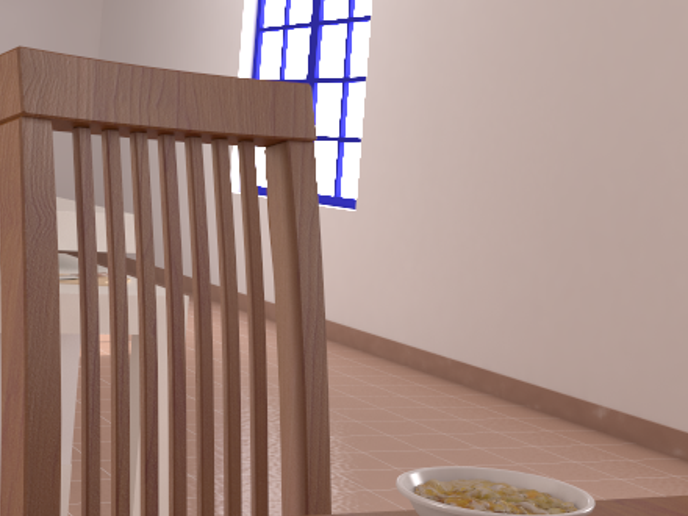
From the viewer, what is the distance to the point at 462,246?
6450 mm

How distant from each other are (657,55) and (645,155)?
0.39 meters

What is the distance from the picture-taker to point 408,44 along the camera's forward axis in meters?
6.94

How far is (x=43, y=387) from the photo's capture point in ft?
3.49

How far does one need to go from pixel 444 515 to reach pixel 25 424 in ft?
1.09

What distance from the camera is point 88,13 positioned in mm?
11368

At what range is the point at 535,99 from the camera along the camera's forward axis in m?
5.97

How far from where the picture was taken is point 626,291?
17.8 ft

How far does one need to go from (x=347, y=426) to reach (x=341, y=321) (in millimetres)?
2282

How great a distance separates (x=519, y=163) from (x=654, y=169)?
0.88m

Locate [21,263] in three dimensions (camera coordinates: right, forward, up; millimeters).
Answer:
(-247, 1059, -4)

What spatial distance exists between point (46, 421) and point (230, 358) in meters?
0.21

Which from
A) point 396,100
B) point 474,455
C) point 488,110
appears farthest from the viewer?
point 396,100

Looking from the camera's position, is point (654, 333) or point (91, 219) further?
point (654, 333)

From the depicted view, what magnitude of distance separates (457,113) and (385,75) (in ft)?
2.45

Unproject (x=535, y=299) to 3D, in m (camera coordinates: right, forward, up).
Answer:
(0.81, 5.93, -0.17)

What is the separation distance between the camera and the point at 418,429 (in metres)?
5.26

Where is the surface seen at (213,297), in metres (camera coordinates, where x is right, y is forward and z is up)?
(-0.85, 9.02, -0.25)

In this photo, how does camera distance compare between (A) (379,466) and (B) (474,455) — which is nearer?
(A) (379,466)

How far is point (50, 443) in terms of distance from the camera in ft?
3.50

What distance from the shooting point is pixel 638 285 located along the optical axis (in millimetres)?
5347

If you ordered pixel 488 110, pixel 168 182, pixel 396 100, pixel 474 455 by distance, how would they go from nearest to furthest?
1. pixel 168 182
2. pixel 474 455
3. pixel 488 110
4. pixel 396 100

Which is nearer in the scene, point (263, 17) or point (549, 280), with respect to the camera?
point (549, 280)
